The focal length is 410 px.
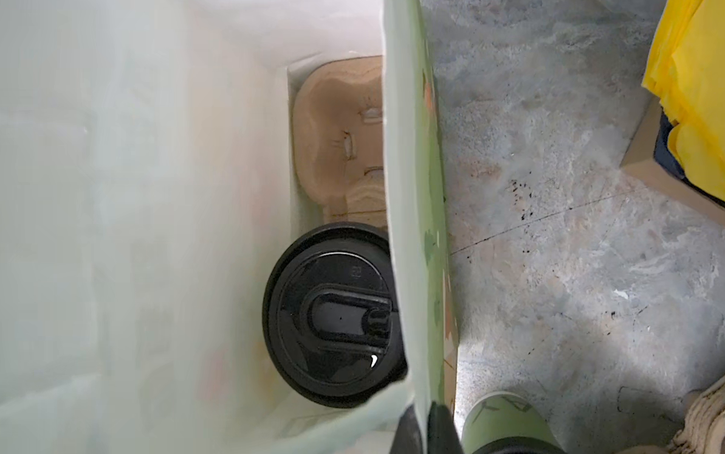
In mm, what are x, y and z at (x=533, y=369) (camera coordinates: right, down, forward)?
(138, 106, 320)

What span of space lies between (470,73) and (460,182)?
85 mm

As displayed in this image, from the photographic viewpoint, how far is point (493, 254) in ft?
1.065

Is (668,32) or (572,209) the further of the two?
(572,209)

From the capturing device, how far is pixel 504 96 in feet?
1.047

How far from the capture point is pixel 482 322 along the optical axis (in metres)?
0.328

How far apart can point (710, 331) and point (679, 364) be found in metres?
0.034

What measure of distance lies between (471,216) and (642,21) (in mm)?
203

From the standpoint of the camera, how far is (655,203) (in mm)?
294

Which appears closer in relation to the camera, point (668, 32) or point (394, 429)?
point (394, 429)

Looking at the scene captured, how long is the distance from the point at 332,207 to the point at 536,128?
6.84 inches

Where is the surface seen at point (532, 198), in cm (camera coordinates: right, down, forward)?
(13.9, -2.2, 31.6)

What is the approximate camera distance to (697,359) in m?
0.290

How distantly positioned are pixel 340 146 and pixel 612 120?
0.218m

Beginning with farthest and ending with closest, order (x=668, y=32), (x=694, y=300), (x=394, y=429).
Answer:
1. (x=694, y=300)
2. (x=668, y=32)
3. (x=394, y=429)

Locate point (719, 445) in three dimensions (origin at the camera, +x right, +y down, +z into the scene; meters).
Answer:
(0.219, 0.126, 0.232)

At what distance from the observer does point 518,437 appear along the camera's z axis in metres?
0.237

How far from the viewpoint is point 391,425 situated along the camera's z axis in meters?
0.088

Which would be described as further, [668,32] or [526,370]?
[526,370]

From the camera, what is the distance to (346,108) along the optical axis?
316 millimetres

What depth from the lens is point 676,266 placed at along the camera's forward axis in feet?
0.958

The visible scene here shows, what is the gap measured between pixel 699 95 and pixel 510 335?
0.205 meters

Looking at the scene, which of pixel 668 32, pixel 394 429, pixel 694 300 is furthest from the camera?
pixel 694 300
